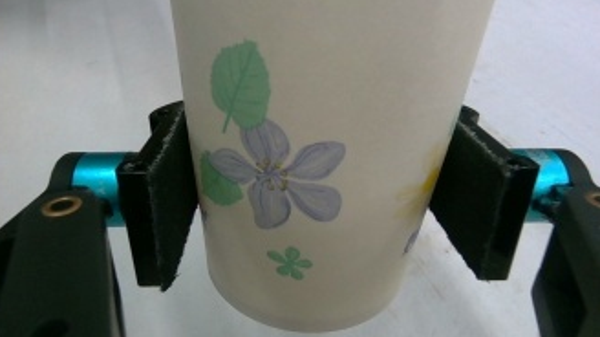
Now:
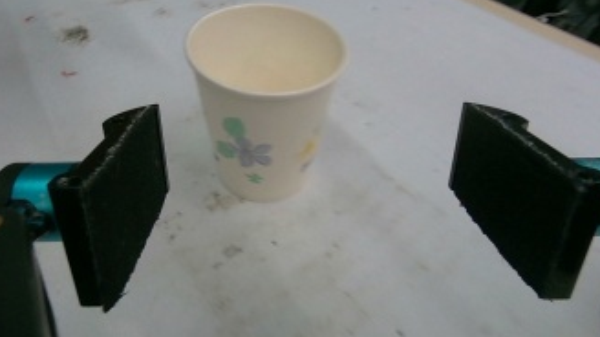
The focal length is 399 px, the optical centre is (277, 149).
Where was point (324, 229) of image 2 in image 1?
hidden
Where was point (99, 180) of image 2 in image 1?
on the gripper
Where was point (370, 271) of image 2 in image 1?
hidden
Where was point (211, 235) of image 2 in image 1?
hidden
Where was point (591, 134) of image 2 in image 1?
out of view
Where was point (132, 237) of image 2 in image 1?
on the gripper
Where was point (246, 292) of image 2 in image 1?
hidden
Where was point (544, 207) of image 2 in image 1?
on the gripper
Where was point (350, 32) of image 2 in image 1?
out of view
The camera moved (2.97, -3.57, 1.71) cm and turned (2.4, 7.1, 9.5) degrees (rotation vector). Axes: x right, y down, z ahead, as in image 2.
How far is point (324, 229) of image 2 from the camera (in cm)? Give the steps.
Same point in image 1: hidden, so can't triangulate
Estimated depth ~ 20.3 cm
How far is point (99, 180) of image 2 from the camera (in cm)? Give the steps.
Same point in image 1: it moves with the camera, so can't triangulate
Estimated depth ~ 7.2 cm
